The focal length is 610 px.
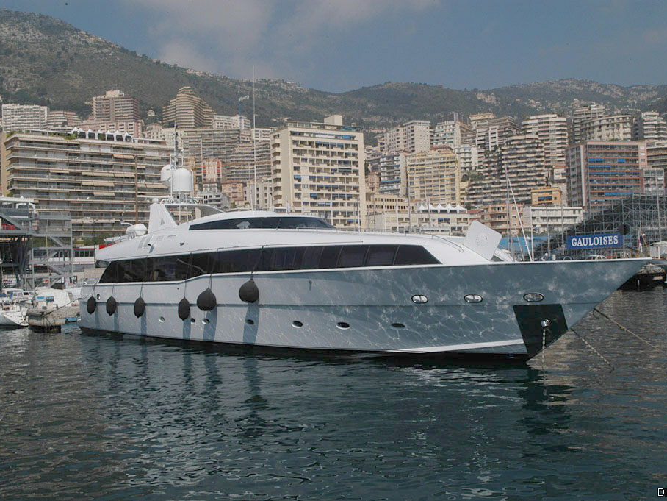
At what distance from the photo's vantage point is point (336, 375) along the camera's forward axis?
13439 mm

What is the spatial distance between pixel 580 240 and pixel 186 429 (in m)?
55.7

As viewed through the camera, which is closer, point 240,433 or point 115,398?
point 240,433

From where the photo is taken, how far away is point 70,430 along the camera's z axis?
1033 centimetres

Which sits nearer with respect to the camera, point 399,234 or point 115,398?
point 115,398

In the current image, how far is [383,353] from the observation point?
14.5m

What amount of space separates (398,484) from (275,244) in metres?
9.49

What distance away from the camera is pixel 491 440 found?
880cm

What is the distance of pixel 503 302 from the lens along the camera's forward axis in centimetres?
1301

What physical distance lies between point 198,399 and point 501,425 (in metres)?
5.94

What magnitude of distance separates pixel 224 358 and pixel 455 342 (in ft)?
21.2

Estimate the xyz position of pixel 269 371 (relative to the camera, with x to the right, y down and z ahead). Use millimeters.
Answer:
(-1511, 2838, 14427)

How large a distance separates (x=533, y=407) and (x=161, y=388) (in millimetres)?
7768

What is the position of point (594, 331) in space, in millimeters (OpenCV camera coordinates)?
(8909, 2758, 20654)

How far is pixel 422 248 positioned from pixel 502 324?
2.43 metres

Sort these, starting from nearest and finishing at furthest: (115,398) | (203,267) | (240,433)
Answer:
(240,433) → (115,398) → (203,267)

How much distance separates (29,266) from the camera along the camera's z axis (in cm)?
5852

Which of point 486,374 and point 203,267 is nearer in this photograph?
point 486,374

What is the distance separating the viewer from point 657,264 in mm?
42483

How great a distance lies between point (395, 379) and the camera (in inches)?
502

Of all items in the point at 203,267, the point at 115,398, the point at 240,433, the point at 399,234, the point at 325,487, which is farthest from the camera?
the point at 203,267

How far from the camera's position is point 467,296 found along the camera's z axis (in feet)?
43.3

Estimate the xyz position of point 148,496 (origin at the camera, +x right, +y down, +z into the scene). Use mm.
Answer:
(-2236, 2960, 7421)
